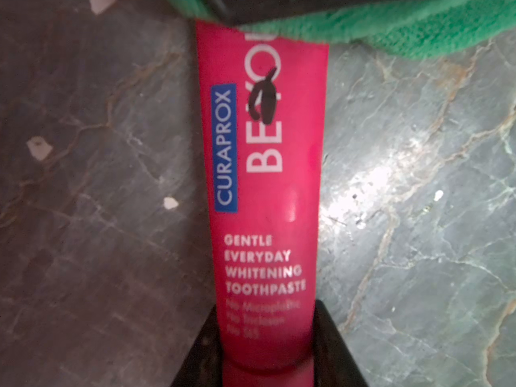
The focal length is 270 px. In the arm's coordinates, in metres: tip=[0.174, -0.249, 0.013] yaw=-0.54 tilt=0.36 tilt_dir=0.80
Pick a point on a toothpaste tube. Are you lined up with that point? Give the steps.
Toothpaste tube: pixel (261, 194)
Going straight down, the gripper lands at: (268, 314)
Gap right in the image ≈ -0.003 m
Gap up in the image ≈ 0.045 m
Image right, in the arm's axes = (cos(yaw), sin(yaw)) = (cos(-0.54), sin(-0.54)) = (0.858, -0.514)
Image up, in the arm's axes = (-sin(yaw), cos(yaw)) = (0.514, 0.858)
Move = gap right × image right + gap up × image up = -0.003 × (0.858, -0.514) + 0.045 × (0.514, 0.858) = (0.021, 0.040) m
Goal = tip + move = (0.174, -0.249) + (0.021, 0.040) = (0.195, -0.209) m
Distance to move = √(0.021² + 0.040²) = 0.045 m
Lined up (within 0.02 m)? 0.045 ≥ 0.02, so no
